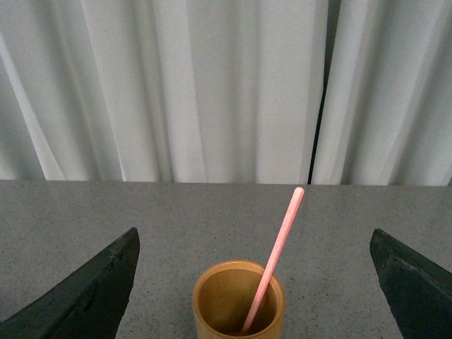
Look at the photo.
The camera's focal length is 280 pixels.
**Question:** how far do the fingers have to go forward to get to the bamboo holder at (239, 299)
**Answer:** 11.7 cm.

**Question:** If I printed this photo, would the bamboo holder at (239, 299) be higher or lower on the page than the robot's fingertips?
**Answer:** Lower.

